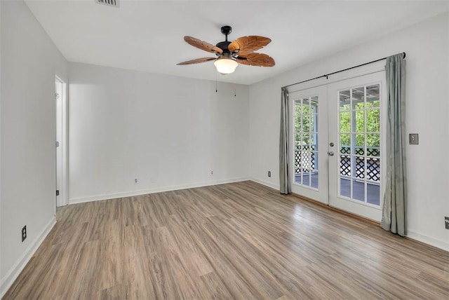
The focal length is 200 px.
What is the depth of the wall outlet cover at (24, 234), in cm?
194.9
